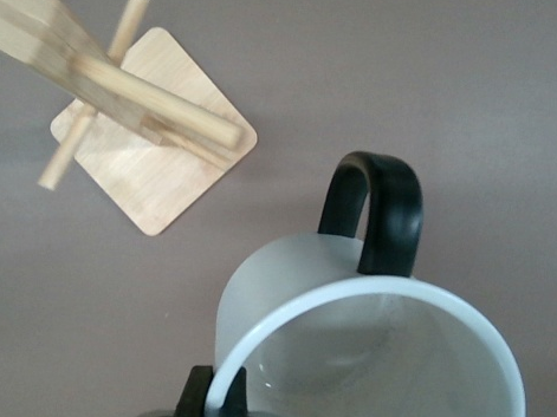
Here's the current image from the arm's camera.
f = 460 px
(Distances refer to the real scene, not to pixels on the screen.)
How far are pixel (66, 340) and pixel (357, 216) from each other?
Around 0.424 m
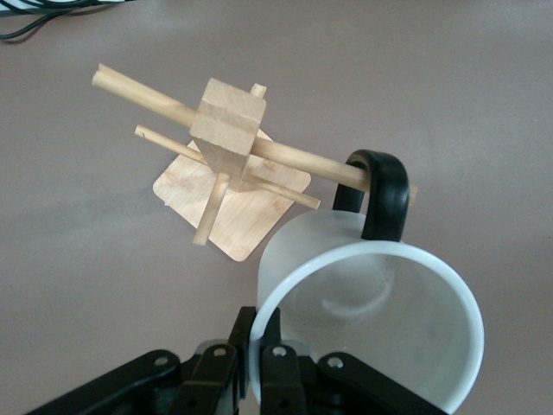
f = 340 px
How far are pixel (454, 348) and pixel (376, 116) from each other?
Around 0.407 m
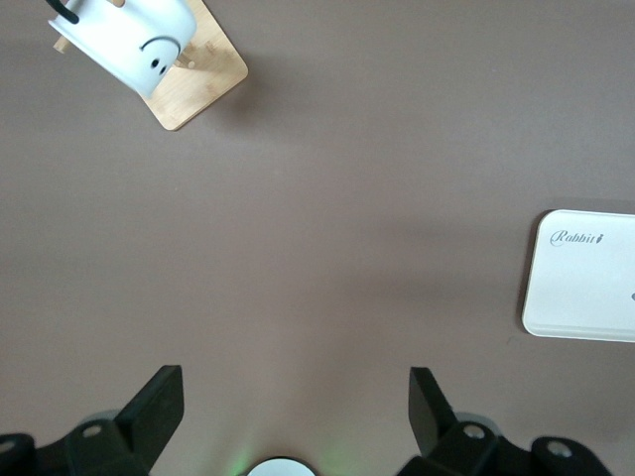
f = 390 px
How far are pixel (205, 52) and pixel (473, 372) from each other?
Around 0.693 m
